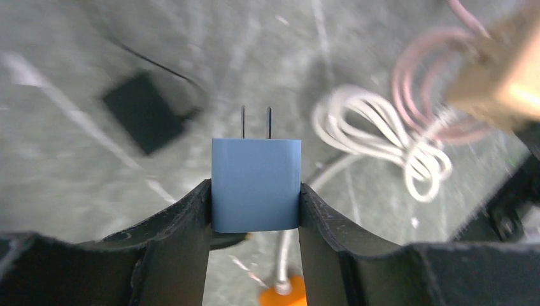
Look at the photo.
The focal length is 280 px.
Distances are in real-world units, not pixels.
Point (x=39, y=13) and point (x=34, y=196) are 11.7 centimetres apart.
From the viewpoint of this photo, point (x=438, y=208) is 34.0 centimetres away.
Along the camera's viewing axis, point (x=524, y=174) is 38.3 centimetres out.
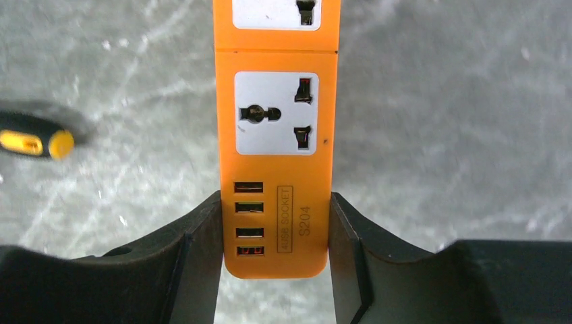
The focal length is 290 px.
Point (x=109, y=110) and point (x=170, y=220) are 8.6 centimetres apart.
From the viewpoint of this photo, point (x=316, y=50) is 11.4 centimetres away.
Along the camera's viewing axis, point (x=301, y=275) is 13.8 centimetres out.
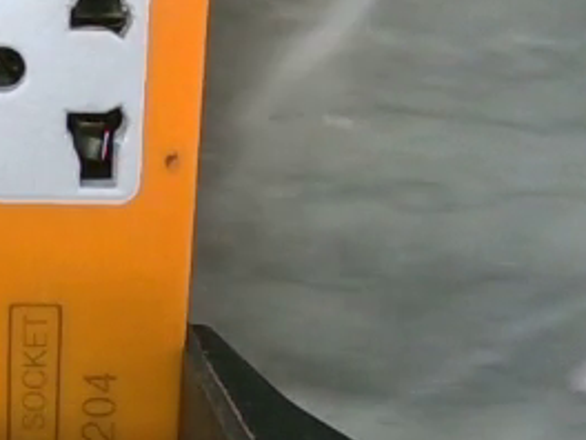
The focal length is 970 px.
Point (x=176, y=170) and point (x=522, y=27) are 7.1 centimetres apart.
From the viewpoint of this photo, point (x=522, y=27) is 16.8 centimetres away.
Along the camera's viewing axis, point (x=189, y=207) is 12.6 centimetres out.
